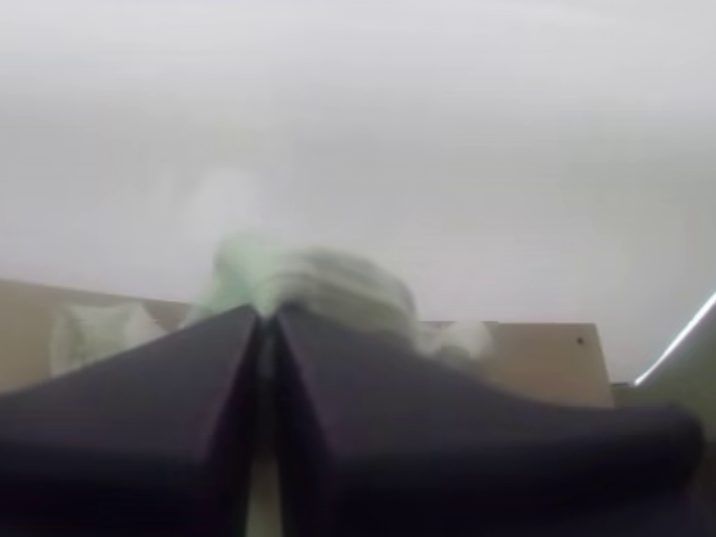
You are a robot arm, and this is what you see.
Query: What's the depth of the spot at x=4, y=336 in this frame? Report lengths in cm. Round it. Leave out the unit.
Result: 46
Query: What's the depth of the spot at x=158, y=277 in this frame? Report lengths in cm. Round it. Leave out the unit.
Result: 67
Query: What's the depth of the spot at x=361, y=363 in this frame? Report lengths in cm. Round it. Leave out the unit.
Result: 7
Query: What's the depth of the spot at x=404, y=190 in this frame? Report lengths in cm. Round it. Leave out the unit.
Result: 57
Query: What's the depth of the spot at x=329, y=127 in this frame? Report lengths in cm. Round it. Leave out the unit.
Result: 51
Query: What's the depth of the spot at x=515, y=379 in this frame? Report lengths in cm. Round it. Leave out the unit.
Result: 51
